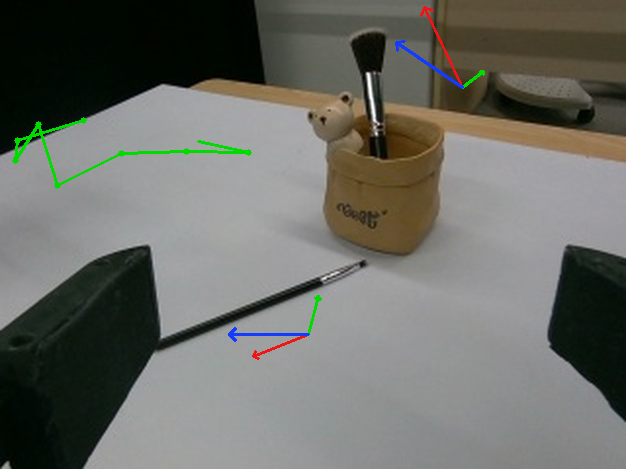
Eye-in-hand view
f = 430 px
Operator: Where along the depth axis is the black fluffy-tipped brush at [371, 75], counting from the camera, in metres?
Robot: roughly 0.296 m
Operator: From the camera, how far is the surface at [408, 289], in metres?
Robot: roughly 0.273 m
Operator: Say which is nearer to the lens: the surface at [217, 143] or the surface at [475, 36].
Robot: the surface at [217, 143]
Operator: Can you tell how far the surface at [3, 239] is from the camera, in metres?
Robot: roughly 0.377 m
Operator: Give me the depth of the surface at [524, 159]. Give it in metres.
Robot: roughly 0.381 m
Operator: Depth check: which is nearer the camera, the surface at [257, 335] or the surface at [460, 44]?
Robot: the surface at [257, 335]
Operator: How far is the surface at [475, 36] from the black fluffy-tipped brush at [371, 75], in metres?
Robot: roughly 1.291 m
